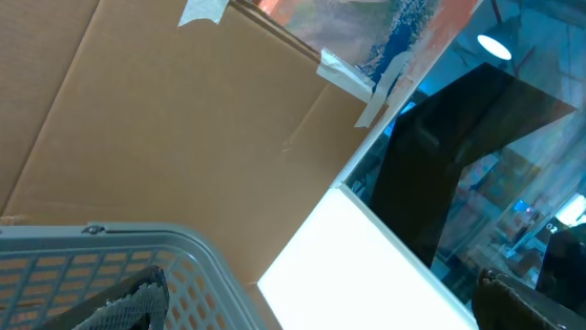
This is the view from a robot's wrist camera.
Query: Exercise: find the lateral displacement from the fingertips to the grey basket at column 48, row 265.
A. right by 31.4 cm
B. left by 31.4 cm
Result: B
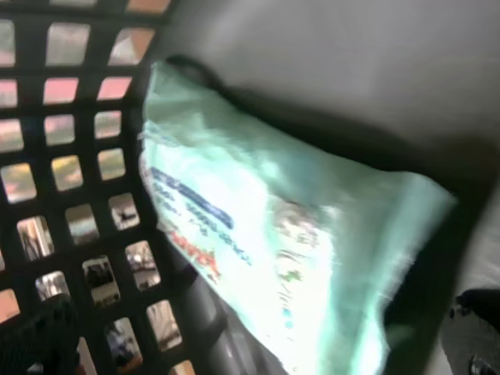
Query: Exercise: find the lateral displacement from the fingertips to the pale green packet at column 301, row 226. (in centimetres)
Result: Right by 1.1 cm
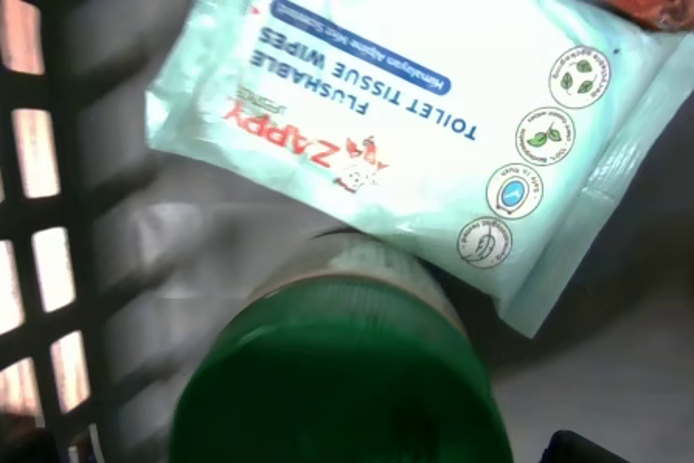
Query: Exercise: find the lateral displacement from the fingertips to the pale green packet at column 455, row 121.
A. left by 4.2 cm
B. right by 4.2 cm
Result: B
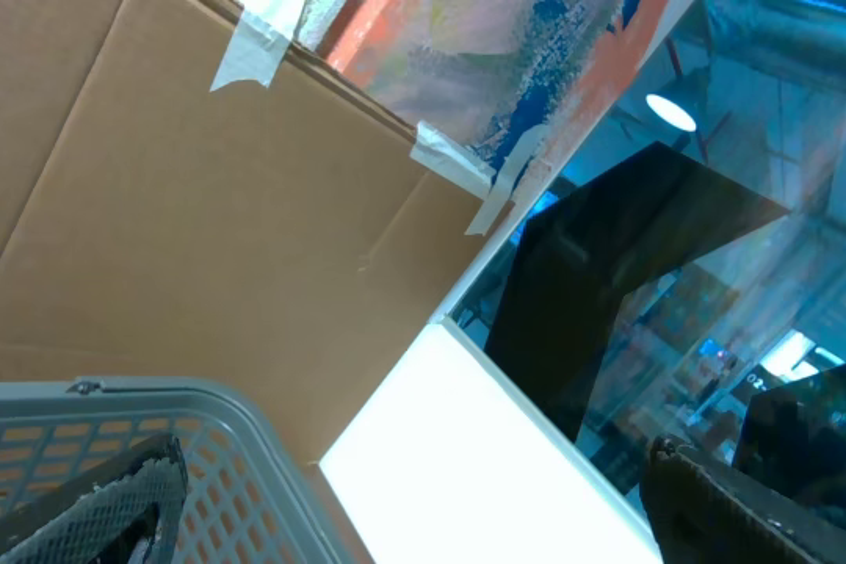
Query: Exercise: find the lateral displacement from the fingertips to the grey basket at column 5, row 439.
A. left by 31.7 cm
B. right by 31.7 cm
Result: A
